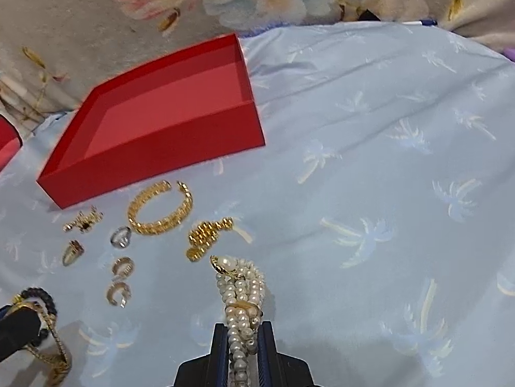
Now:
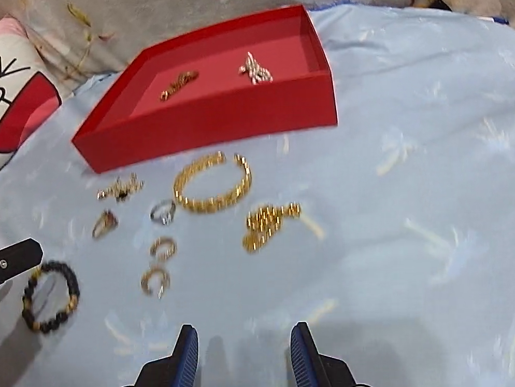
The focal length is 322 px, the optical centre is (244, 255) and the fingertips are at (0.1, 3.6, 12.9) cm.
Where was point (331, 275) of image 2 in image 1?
[259, 271]
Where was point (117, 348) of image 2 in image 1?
[91, 352]
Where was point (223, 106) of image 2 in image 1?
[163, 141]
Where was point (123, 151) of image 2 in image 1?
[82, 187]
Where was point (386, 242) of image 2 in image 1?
[305, 239]
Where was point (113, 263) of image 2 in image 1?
[82, 284]
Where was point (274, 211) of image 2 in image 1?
[210, 226]
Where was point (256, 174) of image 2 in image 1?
[195, 196]
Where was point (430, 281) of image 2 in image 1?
[342, 266]
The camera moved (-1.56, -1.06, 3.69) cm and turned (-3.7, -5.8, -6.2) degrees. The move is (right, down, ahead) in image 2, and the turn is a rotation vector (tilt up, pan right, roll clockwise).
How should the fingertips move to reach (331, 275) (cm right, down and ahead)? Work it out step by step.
In image 1: (259, 271)
Lens distortion: too large to triangulate
Estimated depth ≈ 15.6 cm
Right of the camera ≈ 4.4 cm
Down from the camera ≈ 1.0 cm
Offset = (right, down, depth) - fingertips = (4.4, 1.0, 15.6) - (0.1, 3.6, 12.9) = (4.3, -2.6, 2.7) cm
Would closing now pinch that exact spot? no
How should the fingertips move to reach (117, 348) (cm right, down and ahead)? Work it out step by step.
In image 1: (91, 352)
Lens distortion: noticeable, but triangulation still works here
With the camera's turn undone = (91, 352) rotated by (3.7, 5.8, 6.2) degrees = (123, 312)
Disparity in y = 312 - 348 = -36 px
Pixels from centre = 312 - 255 = 57 px
Depth = (focal length · move down - pixels from centre · move ahead) / disparity = (322 · (-1.06) - 57 · 3.69) / (-36) = (-341.32 - 210.33) / (-36) = -551.65 / (-36) = 15.3 cm
Right of the camera ≈ -6.6 cm
Down from the camera ≈ 4.8 cm
Offset = (right, down, depth) - fingertips = (-6.6, 4.8, 15.3) - (0.1, 3.6, 12.9) = (-6.7, 1.2, 2.4) cm
Would closing now pinch that exact spot? no
